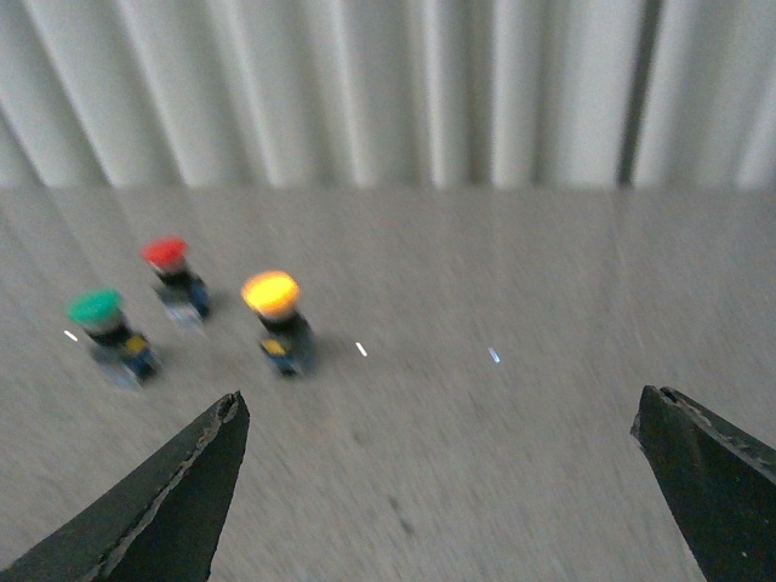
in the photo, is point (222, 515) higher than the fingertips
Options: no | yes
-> no
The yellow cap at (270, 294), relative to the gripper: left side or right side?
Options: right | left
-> left
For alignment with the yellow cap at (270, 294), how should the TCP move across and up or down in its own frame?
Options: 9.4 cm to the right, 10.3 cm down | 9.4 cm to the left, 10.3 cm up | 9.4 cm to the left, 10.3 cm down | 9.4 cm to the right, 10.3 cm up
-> 9.4 cm to the left, 10.3 cm down
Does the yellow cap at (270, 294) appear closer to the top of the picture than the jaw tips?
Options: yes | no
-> yes
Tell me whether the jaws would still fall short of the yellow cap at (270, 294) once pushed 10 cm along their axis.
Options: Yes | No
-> Yes
